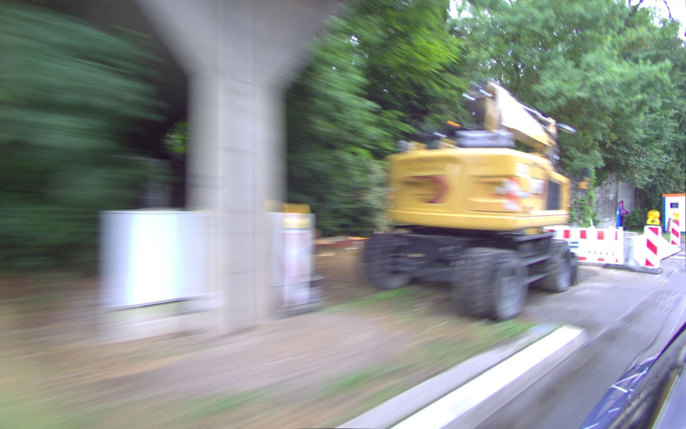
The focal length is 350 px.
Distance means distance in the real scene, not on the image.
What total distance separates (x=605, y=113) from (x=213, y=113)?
19105 millimetres

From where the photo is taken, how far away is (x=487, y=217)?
17.6 feet

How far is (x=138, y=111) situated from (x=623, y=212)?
118 feet

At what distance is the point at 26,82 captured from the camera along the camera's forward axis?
128 inches

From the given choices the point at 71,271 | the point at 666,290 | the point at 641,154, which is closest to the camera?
the point at 71,271

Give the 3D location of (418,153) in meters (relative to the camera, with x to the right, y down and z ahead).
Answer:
(1.35, -0.92, 5.97)

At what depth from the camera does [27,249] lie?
201 inches

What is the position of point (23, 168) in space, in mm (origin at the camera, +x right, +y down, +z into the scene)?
(-4347, -554, 4903)

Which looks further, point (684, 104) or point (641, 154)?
point (684, 104)

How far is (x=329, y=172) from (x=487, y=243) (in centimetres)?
428

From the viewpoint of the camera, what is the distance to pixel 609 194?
2390 cm

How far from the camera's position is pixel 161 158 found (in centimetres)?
748

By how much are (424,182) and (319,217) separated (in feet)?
15.7

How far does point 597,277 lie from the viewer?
27.1 ft

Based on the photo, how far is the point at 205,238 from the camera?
4419mm

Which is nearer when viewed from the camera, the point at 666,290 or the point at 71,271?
the point at 71,271

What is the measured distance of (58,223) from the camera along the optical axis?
15.5 ft

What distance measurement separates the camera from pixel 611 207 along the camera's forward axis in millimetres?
23895

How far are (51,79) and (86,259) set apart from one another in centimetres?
345

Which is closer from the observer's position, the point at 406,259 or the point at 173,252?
the point at 173,252

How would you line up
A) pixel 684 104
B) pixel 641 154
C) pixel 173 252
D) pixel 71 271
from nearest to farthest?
1. pixel 173 252
2. pixel 71 271
3. pixel 641 154
4. pixel 684 104

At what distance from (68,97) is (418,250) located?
5095 millimetres

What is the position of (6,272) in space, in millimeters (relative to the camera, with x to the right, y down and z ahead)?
(-4865, 869, 5194)
